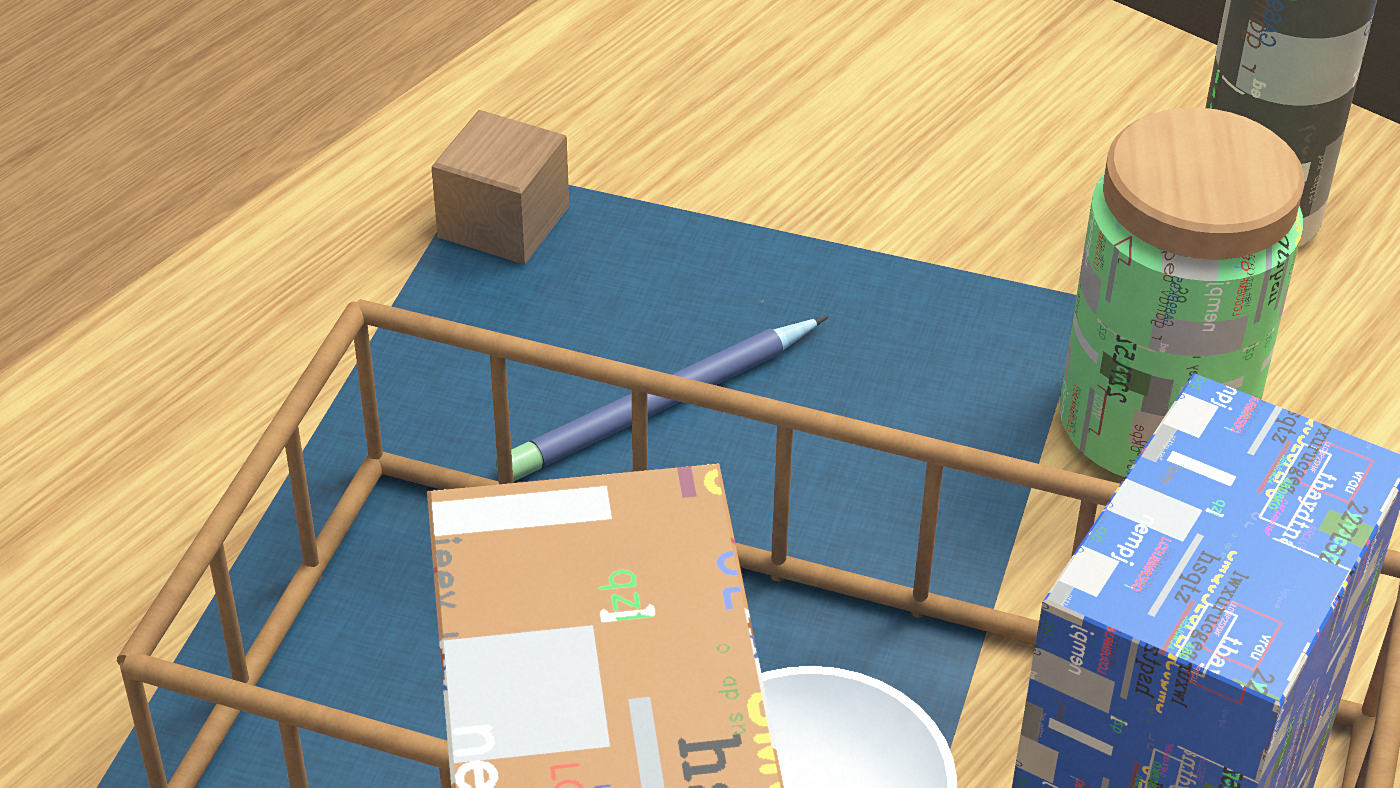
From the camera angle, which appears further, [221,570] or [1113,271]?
[1113,271]

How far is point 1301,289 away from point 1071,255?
89mm

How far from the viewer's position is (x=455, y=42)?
2.224 meters

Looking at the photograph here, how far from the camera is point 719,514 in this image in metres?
0.463

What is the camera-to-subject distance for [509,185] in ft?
3.019

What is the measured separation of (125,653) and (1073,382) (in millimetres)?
345

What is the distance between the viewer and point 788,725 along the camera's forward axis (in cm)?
77.4

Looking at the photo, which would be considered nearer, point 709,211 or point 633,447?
point 633,447

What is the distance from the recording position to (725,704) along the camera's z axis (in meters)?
0.431

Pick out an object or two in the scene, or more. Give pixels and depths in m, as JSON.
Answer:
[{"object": "pen", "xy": [621, 408], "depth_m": 0.876}, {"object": "block", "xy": [501, 186], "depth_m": 0.921}]

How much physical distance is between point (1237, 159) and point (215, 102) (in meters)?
1.494

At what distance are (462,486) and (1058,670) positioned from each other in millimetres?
287

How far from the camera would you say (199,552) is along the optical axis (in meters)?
0.730

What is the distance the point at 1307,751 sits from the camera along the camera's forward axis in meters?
0.694

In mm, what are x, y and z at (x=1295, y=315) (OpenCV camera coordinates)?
(227, -30, 931)

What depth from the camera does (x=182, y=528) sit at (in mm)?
848

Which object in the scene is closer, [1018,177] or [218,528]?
[218,528]

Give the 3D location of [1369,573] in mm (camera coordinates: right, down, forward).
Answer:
(181, 48, 659)
